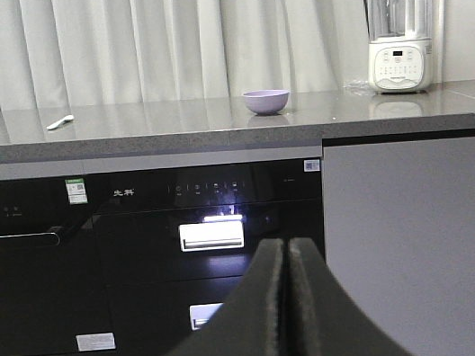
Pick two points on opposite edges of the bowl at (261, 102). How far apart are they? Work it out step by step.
Real size ≈ 11.2 cm
Edges: (245, 102), (286, 102)
Size in pixels = 286 - 245 = 41 px
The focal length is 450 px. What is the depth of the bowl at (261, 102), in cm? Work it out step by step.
Depth = focal length × real size / size in pixels = 450 × 11.2 / 41 = 122.9 cm
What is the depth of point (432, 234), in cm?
118.3
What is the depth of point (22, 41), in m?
1.644
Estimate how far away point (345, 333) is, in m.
0.075
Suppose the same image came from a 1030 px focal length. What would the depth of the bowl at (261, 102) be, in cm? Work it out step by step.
Depth = focal length × real size / size in pixels = 1030 × 11.2 / 41 = 281.4 cm
